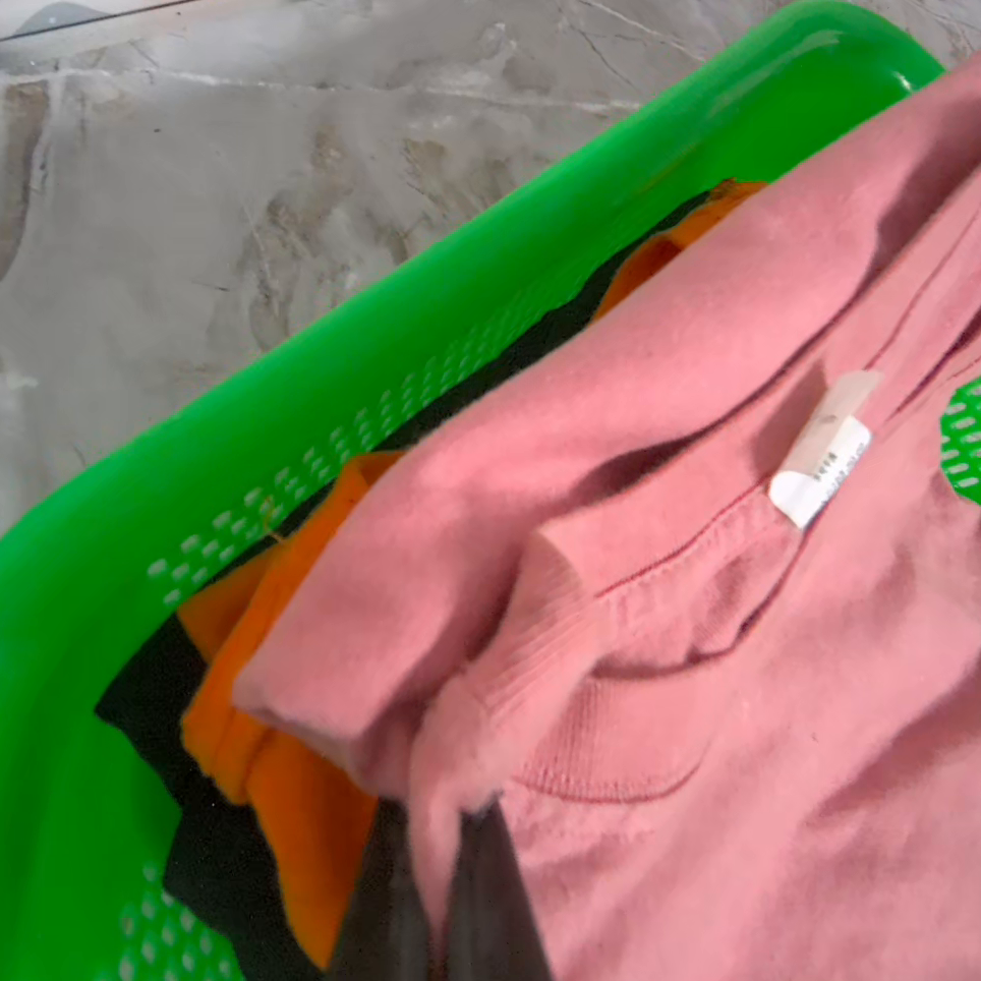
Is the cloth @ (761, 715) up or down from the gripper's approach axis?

down

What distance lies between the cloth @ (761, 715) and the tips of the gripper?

11.4cm

